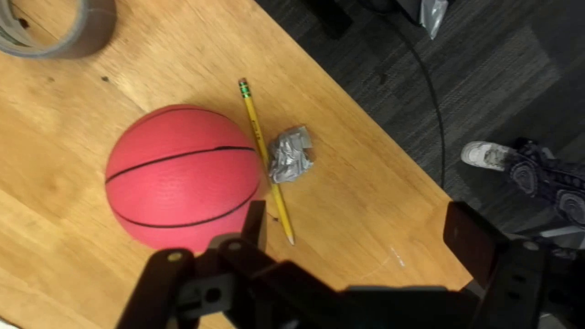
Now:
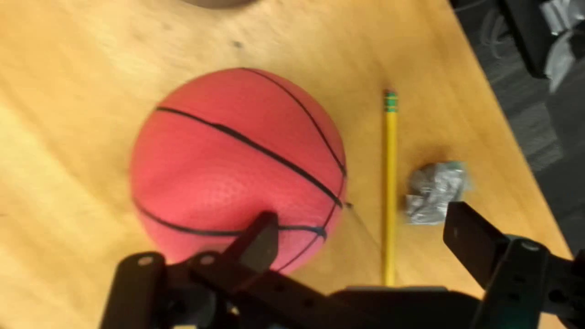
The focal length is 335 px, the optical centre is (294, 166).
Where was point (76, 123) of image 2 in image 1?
[8, 161]
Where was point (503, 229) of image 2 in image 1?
[366, 172]
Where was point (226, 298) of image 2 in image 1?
on the gripper
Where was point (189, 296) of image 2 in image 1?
on the gripper
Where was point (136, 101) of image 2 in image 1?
[45, 136]
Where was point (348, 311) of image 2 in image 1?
on the gripper
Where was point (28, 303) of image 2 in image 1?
[14, 297]
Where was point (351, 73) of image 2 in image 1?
[196, 78]
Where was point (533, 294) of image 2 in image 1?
on the gripper
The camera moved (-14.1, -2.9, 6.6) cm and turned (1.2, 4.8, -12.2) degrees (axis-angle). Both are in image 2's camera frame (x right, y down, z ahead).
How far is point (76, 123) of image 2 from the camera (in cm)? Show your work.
In image 1: (8, 161)
Lens distortion: small
With the camera's turn undone = (8, 161) rotated by (-1.2, -4.8, 12.2) degrees = (-36, 100)
Disparity in x = -36 − 76 = -112 px
Pixels from centre = -36 − 294 = -330 px
Depth = (focal length × move right − pixels from centre × move ahead) / disparity = (335 × (-14.1) − (-330) × 6.6) / (-112) = (-4723.5 − (-2178)) / (-112) = -2545.5 / (-112) = 22.7 cm
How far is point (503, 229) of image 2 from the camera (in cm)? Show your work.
In image 1: (366, 172)
Lens distortion: small
With the camera's turn undone = (366, 172) rotated by (-1.2, -4.8, 12.2) degrees = (334, 191)
Disparity in x = 334 − 503 = -169 px
Pixels from centre = 334 − 294 = 40 px
Depth = (focal length × move right − pixels from centre × move ahead) / disparity = (335 × (-14.1) − 40 × 6.6) / (-169) = (-4723.5 − 264) / (-169) = -4987.5 / (-169) = 29.5 cm
